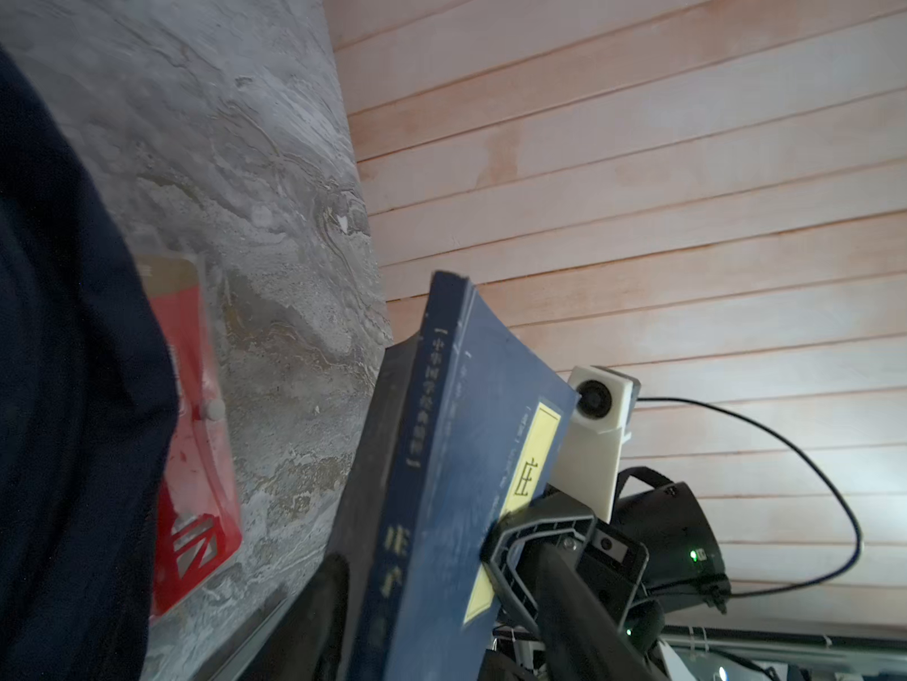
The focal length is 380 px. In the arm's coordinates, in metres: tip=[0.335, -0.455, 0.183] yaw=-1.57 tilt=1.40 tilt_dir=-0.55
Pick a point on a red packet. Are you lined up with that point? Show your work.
Red packet: at (196, 502)
Spot straight below the gripper: (135, 577)
Gap right in the picture ≈ 0.069 m
Gap up in the picture ≈ 0.036 m
Picture right, in the arm's axes = (cos(yaw), sin(yaw)) = (cos(-1.57), sin(-1.57)) = (0.001, -1.000)
Picture up, in the arm's axes = (-sin(yaw), cos(yaw)) = (1.000, 0.001)
Move = gap right * picture right + gap up * picture up = 0.069 * (0.001, -1.000) + 0.036 * (1.000, 0.001) = (0.036, -0.069) m
Goal = tip + move = (0.335, -0.455) + (0.036, -0.069) = (0.371, -0.524) m
Length of the move = sqrt(0.036^2 + (-0.069)^2) = 0.078 m
Lined up (within 0.02 m)? 0.078 >= 0.02, so no
